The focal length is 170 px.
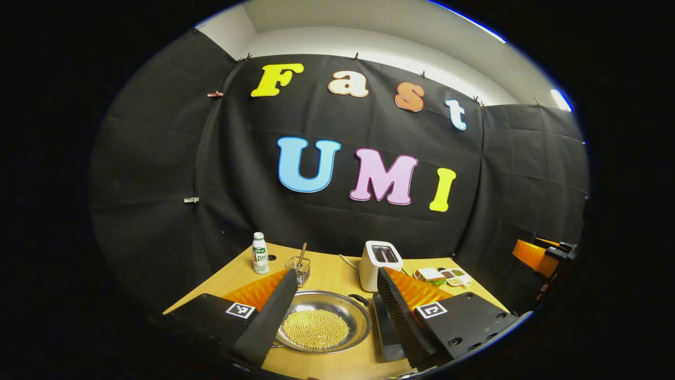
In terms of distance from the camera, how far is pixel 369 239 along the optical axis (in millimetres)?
941

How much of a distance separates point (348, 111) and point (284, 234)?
84.8 cm

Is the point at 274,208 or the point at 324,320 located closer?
the point at 324,320

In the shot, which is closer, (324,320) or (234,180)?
(324,320)

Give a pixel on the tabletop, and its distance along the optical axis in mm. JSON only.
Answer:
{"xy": [326, 275], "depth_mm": 647}

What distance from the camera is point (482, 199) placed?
876 mm

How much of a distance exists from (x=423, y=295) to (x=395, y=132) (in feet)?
3.074

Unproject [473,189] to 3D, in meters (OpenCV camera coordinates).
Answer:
(0.911, -0.036, 0.908)

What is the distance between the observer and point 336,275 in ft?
2.141

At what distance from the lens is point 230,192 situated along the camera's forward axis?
83.0 centimetres

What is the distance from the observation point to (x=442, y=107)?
83.5 centimetres

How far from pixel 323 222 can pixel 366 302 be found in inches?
21.47

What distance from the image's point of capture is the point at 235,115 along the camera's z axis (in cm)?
77.3

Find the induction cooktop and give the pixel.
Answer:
(386,328)

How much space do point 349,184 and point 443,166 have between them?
587 mm

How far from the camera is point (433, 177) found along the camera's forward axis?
0.898 m

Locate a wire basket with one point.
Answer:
(301, 271)

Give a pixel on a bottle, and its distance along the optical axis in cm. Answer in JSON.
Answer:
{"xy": [259, 254], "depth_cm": 53.8}

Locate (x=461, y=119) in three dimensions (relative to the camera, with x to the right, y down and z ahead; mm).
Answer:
(828, -586, 843)

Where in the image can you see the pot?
(322,328)

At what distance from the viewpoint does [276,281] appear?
0.382 feet

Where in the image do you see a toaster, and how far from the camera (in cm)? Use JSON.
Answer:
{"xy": [380, 258], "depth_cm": 56.3}
